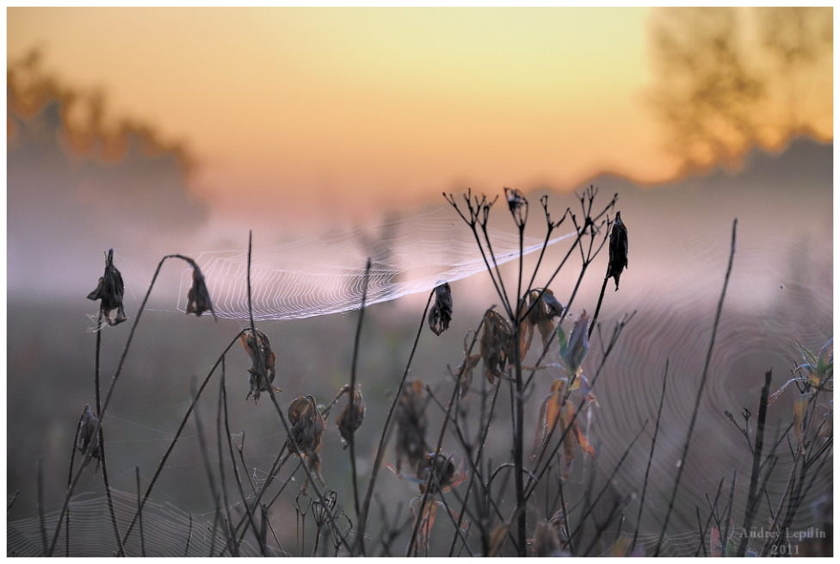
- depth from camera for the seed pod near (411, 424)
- 97.2 centimetres.
